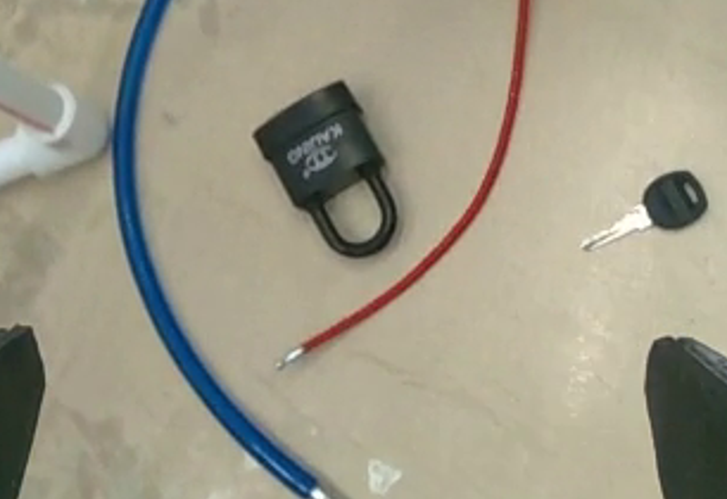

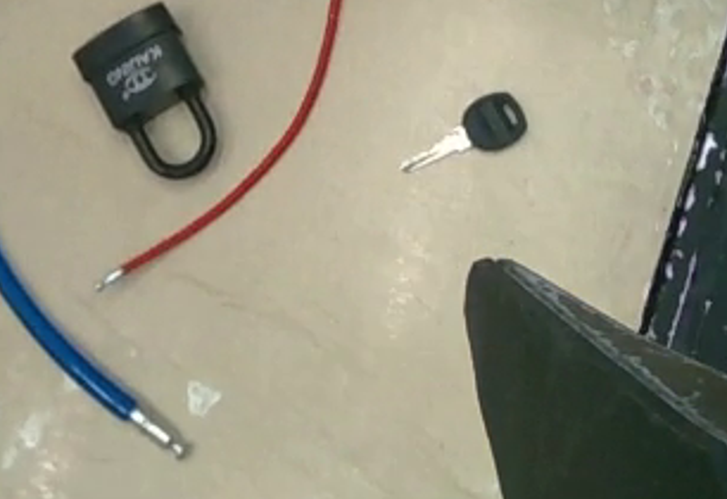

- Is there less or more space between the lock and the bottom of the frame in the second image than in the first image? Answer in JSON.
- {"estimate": "more"}
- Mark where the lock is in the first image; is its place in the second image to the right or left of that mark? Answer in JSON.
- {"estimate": "left"}
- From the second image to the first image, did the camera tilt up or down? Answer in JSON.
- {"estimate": "up"}
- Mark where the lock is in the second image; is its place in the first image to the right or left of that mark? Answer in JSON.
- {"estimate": "right"}
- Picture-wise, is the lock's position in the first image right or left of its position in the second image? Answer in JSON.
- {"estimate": "right"}
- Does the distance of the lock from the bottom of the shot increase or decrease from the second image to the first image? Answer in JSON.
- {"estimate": "decrease"}
